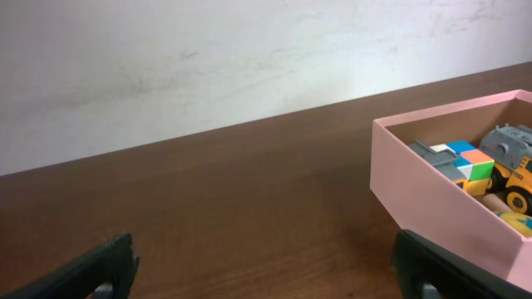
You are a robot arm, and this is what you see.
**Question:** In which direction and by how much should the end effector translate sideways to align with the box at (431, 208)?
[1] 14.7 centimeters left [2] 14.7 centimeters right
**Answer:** [2]

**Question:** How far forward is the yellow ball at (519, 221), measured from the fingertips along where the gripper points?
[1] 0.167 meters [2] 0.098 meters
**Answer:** [2]

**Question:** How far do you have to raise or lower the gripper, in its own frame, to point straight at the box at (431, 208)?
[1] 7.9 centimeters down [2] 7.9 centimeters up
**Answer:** [1]

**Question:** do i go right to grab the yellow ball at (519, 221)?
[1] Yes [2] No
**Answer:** [1]

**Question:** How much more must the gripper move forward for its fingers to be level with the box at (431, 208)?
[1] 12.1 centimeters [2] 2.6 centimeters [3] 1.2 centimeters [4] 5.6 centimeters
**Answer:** [1]

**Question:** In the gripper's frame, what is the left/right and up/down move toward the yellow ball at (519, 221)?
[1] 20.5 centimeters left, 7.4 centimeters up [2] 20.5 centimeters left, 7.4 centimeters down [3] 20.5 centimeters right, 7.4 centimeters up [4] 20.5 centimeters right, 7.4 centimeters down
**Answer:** [4]

